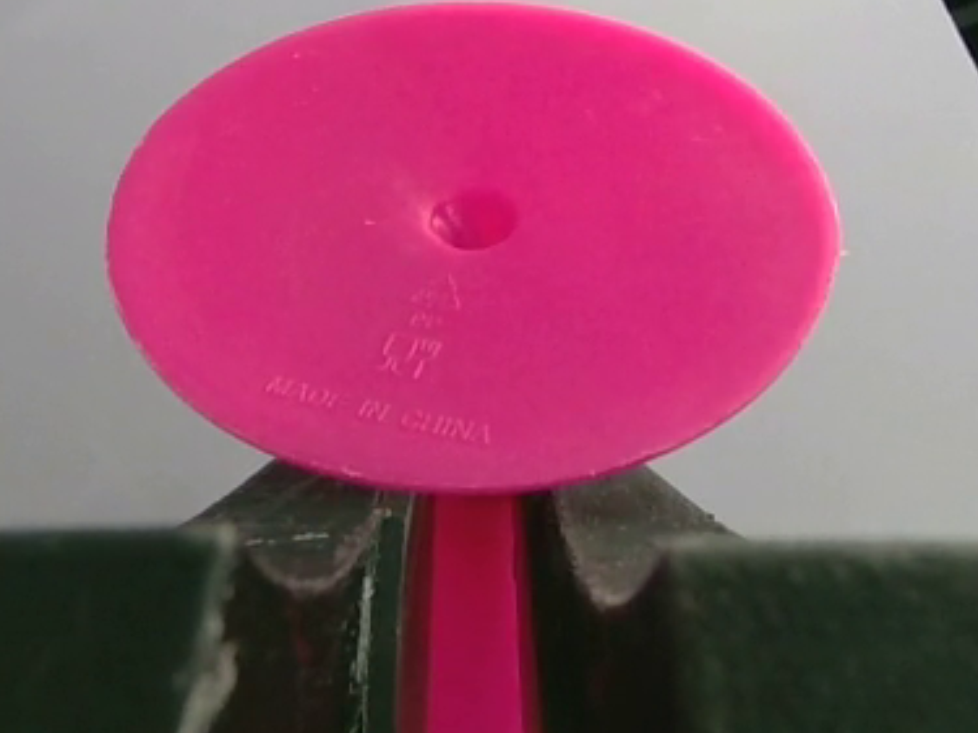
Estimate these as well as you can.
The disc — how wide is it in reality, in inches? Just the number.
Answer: 2.8
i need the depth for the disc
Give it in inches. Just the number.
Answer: 4.3
